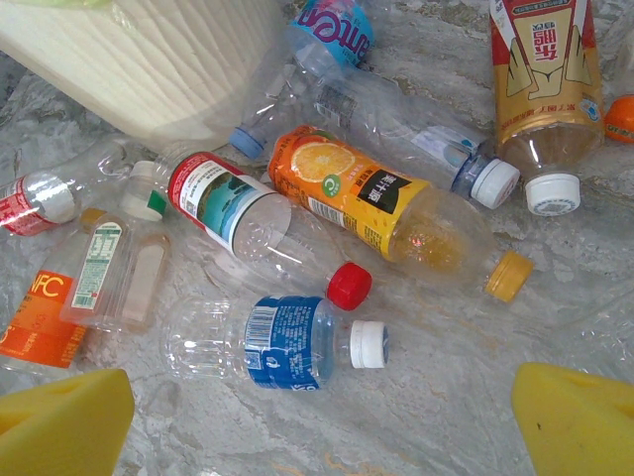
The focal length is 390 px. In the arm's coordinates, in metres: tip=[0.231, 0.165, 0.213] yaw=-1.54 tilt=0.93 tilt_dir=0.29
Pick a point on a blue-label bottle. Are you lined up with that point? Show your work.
Blue-label bottle: at (292, 342)
Spot straight below the gripper: (419, 406)
Error right in the picture: about -0.066 m
Error up in the picture: about 0.037 m
Picture right, in the arm's axes = (cos(yaw), sin(yaw)) = (cos(-1.54), sin(-1.54)) = (0.031, -1.000)
Picture up, in the arm's axes = (-sin(yaw), cos(yaw)) = (1.000, 0.031)
Move = error right * picture right + error up * picture up = -0.066 * (0.031, -1.000) + 0.037 * (1.000, 0.031) = (0.035, 0.067) m
Target = tip + move = (0.231, 0.165) + (0.035, 0.067) = (0.266, 0.232) m
Length of the move = sqrt(0.035^2 + 0.067^2) = 0.076 m
Lined up (within 0.02 m)? 0.076 >= 0.02, so no
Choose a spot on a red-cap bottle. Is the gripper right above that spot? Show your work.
Red-cap bottle: at (238, 208)
Spot straight below the gripper: (419, 406)
Error right in the picture: about -0.110 m
Error up in the picture: about 0.139 m
Picture right, in the arm's axes = (cos(yaw), sin(yaw)) = (cos(-1.54), sin(-1.54)) = (0.031, -1.000)
Picture up, in the arm's axes = (-sin(yaw), cos(yaw)) = (1.000, 0.031)
Move = error right * picture right + error up * picture up = -0.110 * (0.031, -1.000) + 0.139 * (1.000, 0.031) = (0.136, 0.114) m
Target = tip + move = (0.231, 0.165) + (0.136, 0.114) = (0.367, 0.279) m
Length of the move = sqrt(0.136^2 + 0.114^2) = 0.177 m
Lined up (within 0.02 m)? 0.177 >= 0.02, so no
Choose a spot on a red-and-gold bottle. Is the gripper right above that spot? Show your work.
Red-and-gold bottle: at (544, 68)
Spot straight below the gripper: (419, 406)
Error right in the picture: about 0.114 m
Error up in the picture: about 0.198 m
Picture right, in the arm's axes = (cos(yaw), sin(yaw)) = (cos(-1.54), sin(-1.54)) = (0.031, -1.000)
Picture up, in the arm's axes = (-sin(yaw), cos(yaw)) = (1.000, 0.031)
Move = error right * picture right + error up * picture up = 0.114 * (0.031, -1.000) + 0.198 * (1.000, 0.031) = (0.202, -0.108) m
Target = tip + move = (0.231, 0.165) + (0.202, -0.108) = (0.433, 0.057) m
Length of the move = sqrt(0.202^2 + (-0.108)^2) = 0.229 m
Lined up (within 0.02 m)? 0.229 >= 0.02, so no
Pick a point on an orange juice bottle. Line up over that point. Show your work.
Orange juice bottle: at (367, 197)
Spot straight below the gripper: (419, 406)
Error right in the picture: about -0.012 m
Error up in the picture: about 0.130 m
Picture right, in the arm's axes = (cos(yaw), sin(yaw)) = (cos(-1.54), sin(-1.54)) = (0.031, -1.000)
Picture up, in the arm's axes = (-sin(yaw), cos(yaw)) = (1.000, 0.031)
Move = error right * picture right + error up * picture up = -0.012 * (0.031, -1.000) + 0.130 * (1.000, 0.031) = (0.130, 0.016) m
Target = tip + move = (0.231, 0.165) + (0.130, 0.016) = (0.361, 0.181) m
Length of the move = sqrt(0.130^2 + 0.016^2) = 0.131 m
Lined up to begin with (within 0.02 m)? 0.131 >= 0.02, so no
